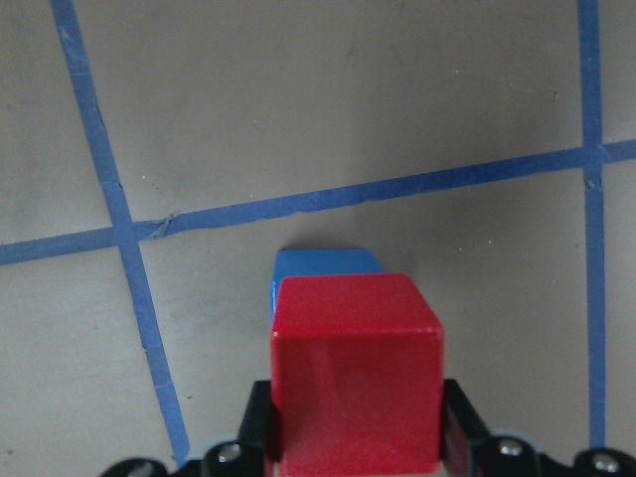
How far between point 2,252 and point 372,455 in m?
0.203

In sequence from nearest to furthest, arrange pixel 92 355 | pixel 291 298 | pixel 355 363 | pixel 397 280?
pixel 355 363, pixel 291 298, pixel 397 280, pixel 92 355

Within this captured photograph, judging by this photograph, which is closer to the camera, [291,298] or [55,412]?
[291,298]

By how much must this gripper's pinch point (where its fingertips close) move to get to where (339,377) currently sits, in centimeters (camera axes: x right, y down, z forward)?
(-0.6, -1.7, -2.4)

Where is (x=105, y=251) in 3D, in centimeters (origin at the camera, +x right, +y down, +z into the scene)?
(-10.7, 0.7, 23.0)

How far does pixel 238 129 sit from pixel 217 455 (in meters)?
0.152

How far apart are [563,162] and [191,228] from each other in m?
0.188

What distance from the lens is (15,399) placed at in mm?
247

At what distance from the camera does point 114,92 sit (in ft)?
0.700

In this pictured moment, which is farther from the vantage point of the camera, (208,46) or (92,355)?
(92,355)

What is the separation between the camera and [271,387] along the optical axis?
0.140 metres

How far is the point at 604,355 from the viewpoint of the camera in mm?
255

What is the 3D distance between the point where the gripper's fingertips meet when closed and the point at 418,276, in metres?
0.097

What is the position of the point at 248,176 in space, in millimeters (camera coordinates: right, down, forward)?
(-35, -30, 225)

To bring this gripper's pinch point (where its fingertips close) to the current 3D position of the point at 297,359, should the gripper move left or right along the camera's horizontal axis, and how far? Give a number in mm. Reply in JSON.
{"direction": "left", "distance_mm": 18}

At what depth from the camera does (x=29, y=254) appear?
22.9 centimetres

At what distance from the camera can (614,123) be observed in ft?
0.740

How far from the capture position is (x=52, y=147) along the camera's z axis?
0.218m

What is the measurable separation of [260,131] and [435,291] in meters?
0.121

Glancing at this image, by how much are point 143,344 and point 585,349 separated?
23.9 cm

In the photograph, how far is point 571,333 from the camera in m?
0.251

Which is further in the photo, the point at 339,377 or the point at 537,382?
the point at 537,382

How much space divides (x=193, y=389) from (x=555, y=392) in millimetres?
201

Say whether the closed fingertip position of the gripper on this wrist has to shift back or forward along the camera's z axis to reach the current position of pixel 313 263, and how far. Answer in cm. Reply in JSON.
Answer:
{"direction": "forward", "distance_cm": 5.1}

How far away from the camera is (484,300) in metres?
0.244

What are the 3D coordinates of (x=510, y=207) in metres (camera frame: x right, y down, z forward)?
(0.096, -0.016, 0.233)

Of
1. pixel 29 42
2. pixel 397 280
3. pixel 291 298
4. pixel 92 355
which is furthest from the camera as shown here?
pixel 92 355
